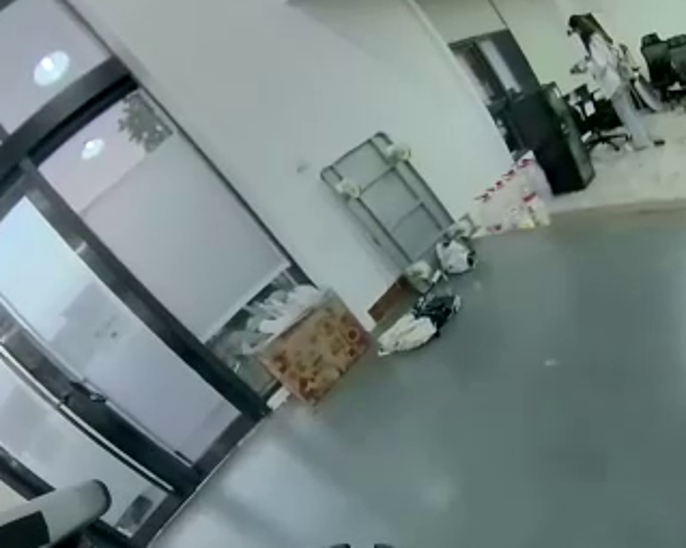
Where in the image can you see the metal trolley? Return JSON.

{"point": [390, 185]}

quick check: point <547, 269> or point <545, 166> closer to cam? Return JSON.

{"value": "point <547, 269>"}

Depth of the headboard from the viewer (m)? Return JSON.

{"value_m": null}

depth from camera for point <244, 241>
(Unit: m) Return JSON.

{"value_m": 2.38}

